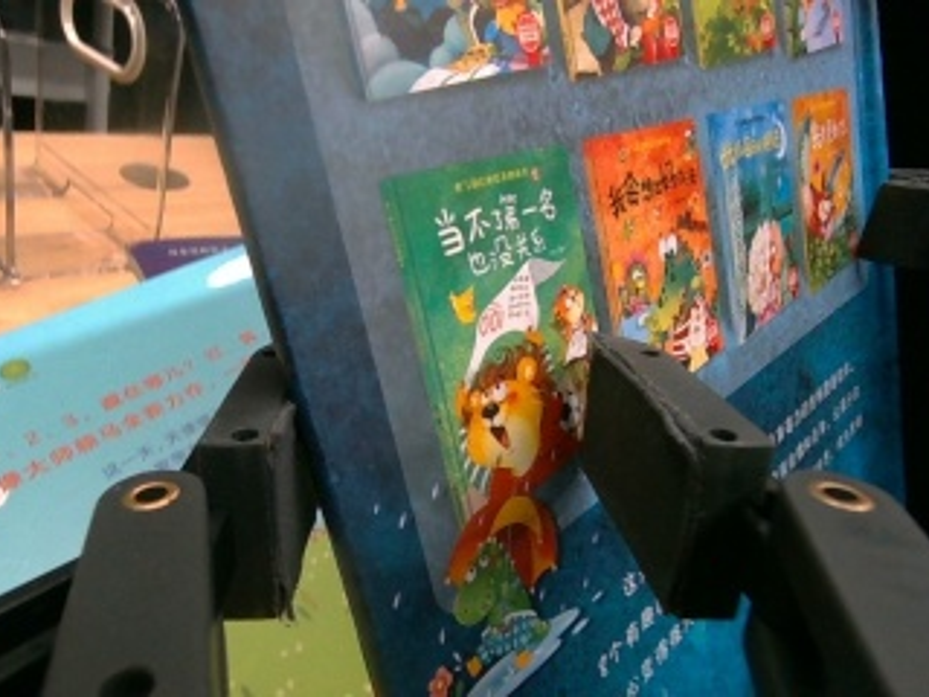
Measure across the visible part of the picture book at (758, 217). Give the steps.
Physical size ≈ 5.2 cm
Opposite edges: (747, 107), (769, 318)
Size in pixels = sqrt((769 - 747)^2 + (318 - 107)^2) = 212 px
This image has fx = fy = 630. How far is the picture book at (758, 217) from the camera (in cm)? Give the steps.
Depth = focal length * physical size / size in pixels = 630 * 5.2 / 212 = 15.5 cm
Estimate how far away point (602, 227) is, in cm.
10.4
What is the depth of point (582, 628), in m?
0.10
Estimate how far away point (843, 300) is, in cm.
18.5
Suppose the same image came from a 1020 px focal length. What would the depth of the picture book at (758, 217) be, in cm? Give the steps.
Depth = focal length * physical size / size in pixels = 1020 * 5.2 / 212 = 25.0 cm
